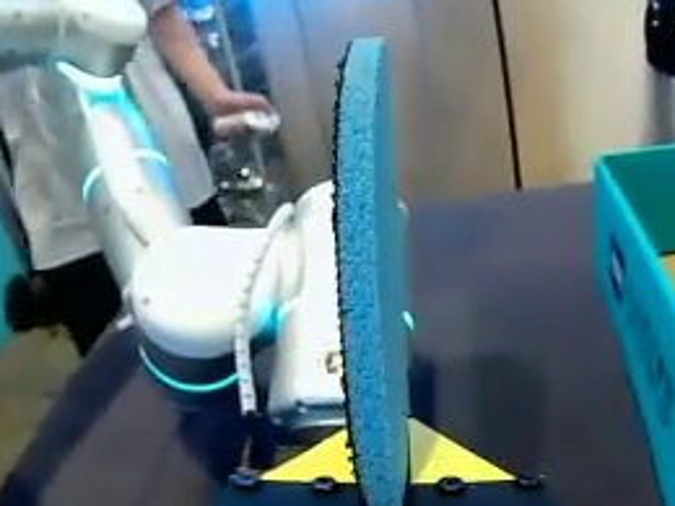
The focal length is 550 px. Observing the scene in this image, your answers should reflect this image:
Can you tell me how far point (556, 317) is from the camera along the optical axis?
531mm

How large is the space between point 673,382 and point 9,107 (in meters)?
0.918

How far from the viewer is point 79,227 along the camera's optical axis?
839 millimetres

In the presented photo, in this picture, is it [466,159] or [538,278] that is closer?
[538,278]

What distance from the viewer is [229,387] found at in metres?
0.430

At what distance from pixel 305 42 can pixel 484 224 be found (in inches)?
57.87

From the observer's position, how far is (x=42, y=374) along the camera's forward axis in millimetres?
2025

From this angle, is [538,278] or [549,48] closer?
[538,278]

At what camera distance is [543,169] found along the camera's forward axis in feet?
6.090

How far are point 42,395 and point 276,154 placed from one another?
138.0cm

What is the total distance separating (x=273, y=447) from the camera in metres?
0.472

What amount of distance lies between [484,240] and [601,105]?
1389mm

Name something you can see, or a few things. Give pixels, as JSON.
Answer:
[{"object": "insole", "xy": [367, 234]}]

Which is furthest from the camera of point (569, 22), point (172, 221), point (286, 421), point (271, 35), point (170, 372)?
point (271, 35)

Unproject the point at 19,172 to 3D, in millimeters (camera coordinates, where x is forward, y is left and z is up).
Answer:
(785, 526, 123)

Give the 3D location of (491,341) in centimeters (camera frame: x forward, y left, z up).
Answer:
(53.0, -15.4, -9.0)

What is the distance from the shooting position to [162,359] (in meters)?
0.392

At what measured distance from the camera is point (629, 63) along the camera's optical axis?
1.686 meters
